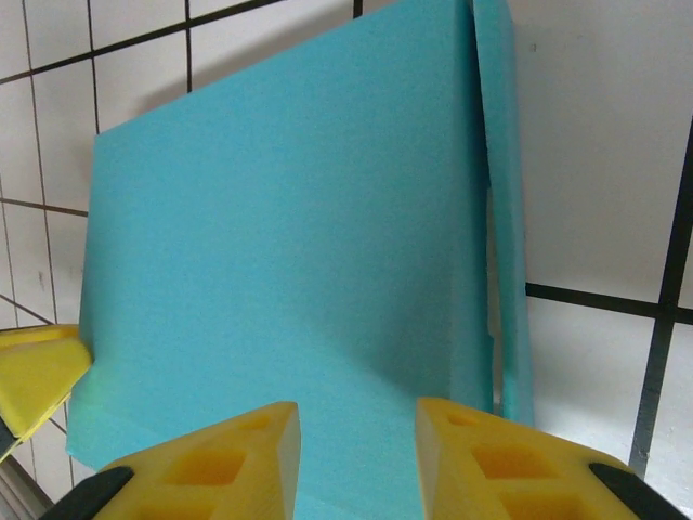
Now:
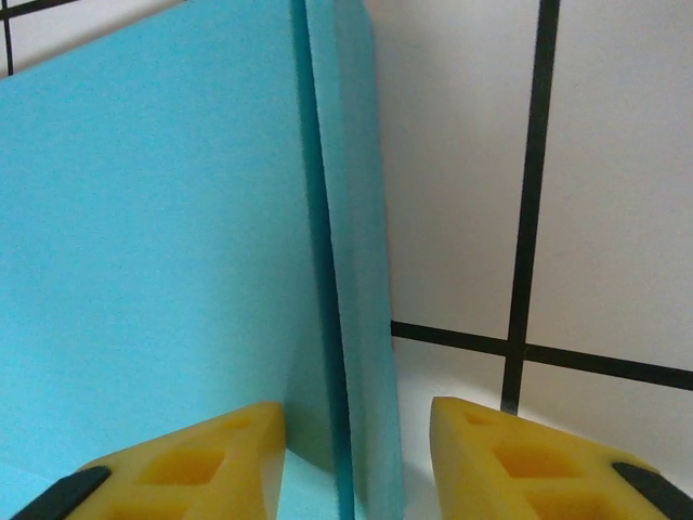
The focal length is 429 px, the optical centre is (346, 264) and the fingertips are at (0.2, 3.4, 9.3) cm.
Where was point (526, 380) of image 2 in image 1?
[675, 341]
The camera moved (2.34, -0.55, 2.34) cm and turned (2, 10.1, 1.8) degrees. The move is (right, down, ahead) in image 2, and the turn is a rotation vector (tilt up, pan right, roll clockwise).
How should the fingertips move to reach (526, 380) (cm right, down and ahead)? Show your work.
Match in image 1: (675, 341)
Lens distortion: small
Corrected for the turn = (675, 341) rotated by (-2, -10.1, -1.8) degrees = (572, 339)
Shift in x = 572 − 526 = 46 px
Pixels from centre = 572 − 346 = 226 px
Depth = (focal length × move right − pixels from centre × move ahead) ÷ shift = (429 × 2.34 − 226 × 2.34) ÷ 46 = (1003.86 − 528.84) ÷ 46 = 475.02 ÷ 46 = 10.3 cm
Right of the camera = (x − centre x) × depth ÷ focal length = (526 − 346) × 10.3 ÷ 429 = 4.3 cm
Down from the camera = (y − centre y) × depth ÷ focal length = (380 − 264) × 10.3 ÷ 429 = 2.8 cm
From the fingertips = (right, down, depth) − fingertips = (4.3, 2.8, 10.3) − (0.2, 3.4, 9.3) = (4.1, -0.6, 1.0) cm
Would the fingertips close on that exact spot? maybe
